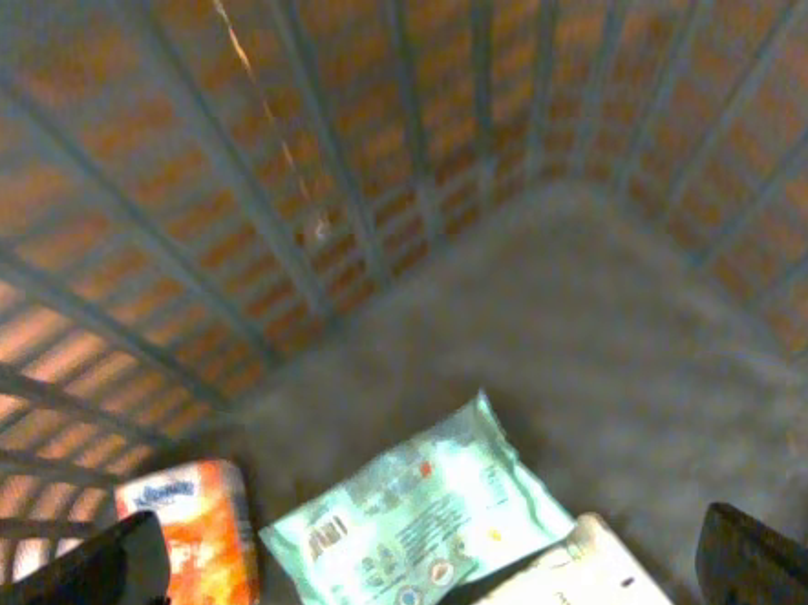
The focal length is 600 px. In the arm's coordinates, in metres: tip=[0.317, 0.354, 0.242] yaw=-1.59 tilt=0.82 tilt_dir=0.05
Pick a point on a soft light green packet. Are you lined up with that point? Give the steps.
Soft light green packet: at (445, 510)
Going straight down, the gripper lands at: (458, 548)
Error right in the picture ~ -0.006 m
Error up in the picture ~ 0.016 m
Picture right, in the arm's axes = (cos(yaw), sin(yaw)) = (cos(-1.59), sin(-1.59)) = (-0.019, -1.000)
Picture up, in the arm's axes = (-sin(yaw), cos(yaw)) = (1.000, -0.019)
Move = error right * picture right + error up * picture up = -0.006 * (-0.019, -1.000) + 0.016 * (1.000, -0.019) = (0.016, 0.006) m
Target = tip + move = (0.317, 0.354) + (0.016, 0.006) = (0.333, 0.360) m
Distance to move = sqrt(0.016**2 + 0.006**2) = 0.017 m
Lined up (within 0.02 m)? 0.017 < 0.02, so yes
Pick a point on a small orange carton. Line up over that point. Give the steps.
Small orange carton: at (192, 494)
Going straight down, the gripper lands at: (458, 548)
Error right in the picture ~ -0.127 m
Error up in the picture ~ 0.023 m
Picture right, in the arm's axes = (cos(yaw), sin(yaw)) = (cos(-1.59), sin(-1.59)) = (-0.019, -1.000)
Picture up, in the arm's axes = (-sin(yaw), cos(yaw)) = (1.000, -0.019)
Move = error right * picture right + error up * picture up = -0.127 * (-0.019, -1.000) + 0.023 * (1.000, -0.019) = (0.025, 0.127) m
Target = tip + move = (0.317, 0.354) + (0.025, 0.127) = (0.342, 0.481) m
Distance to move = sqrt(0.025**2 + 0.127**2) = 0.129 m
Lined up before moving (within 0.02 m)? 0.129 >= 0.02, so no
